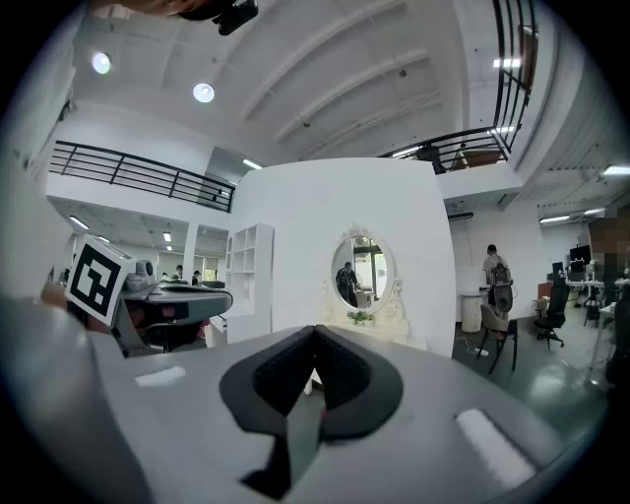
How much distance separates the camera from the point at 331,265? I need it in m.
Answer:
1.298 m
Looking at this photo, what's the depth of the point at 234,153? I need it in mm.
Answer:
4216 mm
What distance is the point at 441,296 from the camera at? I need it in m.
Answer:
0.762 m
